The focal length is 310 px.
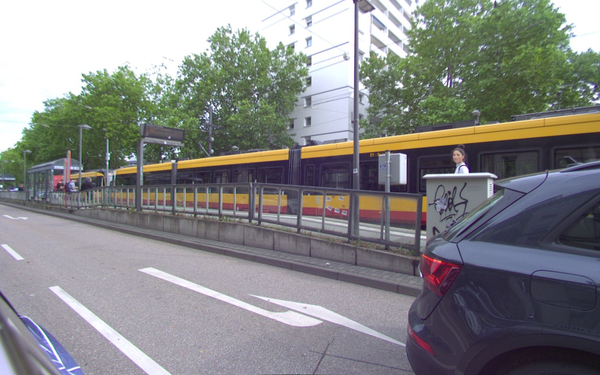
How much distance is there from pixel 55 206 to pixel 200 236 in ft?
55.0

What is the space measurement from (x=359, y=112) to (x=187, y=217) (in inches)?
234

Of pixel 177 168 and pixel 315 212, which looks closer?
pixel 315 212

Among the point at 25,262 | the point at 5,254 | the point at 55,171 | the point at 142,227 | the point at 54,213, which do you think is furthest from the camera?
the point at 55,171

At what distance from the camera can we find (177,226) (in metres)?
9.26

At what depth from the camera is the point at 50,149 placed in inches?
2216

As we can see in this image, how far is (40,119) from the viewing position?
4898cm

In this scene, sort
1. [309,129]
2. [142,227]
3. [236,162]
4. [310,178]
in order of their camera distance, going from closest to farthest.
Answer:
[142,227], [310,178], [236,162], [309,129]

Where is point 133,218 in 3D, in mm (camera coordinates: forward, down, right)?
(11330, 1127, -5863)

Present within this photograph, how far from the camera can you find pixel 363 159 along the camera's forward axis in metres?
11.9

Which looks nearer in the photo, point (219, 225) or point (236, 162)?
point (219, 225)

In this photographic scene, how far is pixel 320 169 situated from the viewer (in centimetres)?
1314

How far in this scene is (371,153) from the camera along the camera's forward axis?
11832 millimetres

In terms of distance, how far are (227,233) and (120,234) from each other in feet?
16.9

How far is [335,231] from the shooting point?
646cm

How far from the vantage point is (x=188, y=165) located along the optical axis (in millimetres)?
20243

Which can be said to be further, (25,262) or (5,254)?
(5,254)

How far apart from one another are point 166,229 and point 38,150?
6738 centimetres

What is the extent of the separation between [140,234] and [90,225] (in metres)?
5.00

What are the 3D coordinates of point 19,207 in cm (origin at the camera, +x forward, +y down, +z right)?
(2633, 173, -2333)

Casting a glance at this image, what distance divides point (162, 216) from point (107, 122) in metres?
36.5

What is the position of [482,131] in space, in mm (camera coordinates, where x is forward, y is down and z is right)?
(9309, -1604, 5582)

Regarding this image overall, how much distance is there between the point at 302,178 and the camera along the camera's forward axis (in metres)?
13.8
